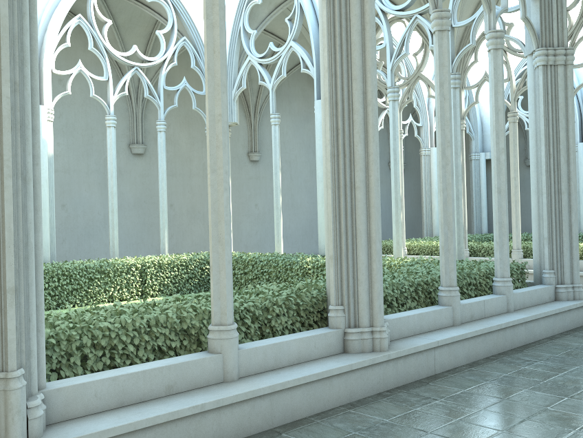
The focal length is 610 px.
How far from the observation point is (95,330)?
14.9 feet

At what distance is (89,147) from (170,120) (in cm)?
289

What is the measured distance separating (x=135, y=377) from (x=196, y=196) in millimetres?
15828

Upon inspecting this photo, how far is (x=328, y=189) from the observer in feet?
19.4

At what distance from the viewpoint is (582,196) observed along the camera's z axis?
21.4 m

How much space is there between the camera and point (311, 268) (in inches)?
455

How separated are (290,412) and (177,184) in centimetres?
1518

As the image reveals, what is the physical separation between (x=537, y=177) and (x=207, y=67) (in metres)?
6.27

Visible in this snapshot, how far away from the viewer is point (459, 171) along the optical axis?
10428 mm

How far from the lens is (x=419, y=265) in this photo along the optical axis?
383 inches

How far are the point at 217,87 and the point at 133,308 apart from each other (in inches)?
79.2

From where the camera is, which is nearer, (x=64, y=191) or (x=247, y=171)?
(x=64, y=191)

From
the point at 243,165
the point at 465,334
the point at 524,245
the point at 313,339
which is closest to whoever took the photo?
the point at 313,339

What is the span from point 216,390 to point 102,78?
1038 centimetres

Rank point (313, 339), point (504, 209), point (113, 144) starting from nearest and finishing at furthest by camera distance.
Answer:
1. point (313, 339)
2. point (504, 209)
3. point (113, 144)

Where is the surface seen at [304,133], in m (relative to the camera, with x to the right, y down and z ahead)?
(0.49, -3.28, 23.37)

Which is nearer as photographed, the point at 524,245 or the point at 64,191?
the point at 524,245

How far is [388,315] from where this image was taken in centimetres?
657

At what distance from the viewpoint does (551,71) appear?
9062mm

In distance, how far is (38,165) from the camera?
394 cm

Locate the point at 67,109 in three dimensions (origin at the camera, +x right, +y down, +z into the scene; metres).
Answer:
(-6.31, -3.06, 17.00)

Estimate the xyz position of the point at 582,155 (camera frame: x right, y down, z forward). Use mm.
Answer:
(10099, -2208, 21330)

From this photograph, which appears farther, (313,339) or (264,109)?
(264,109)
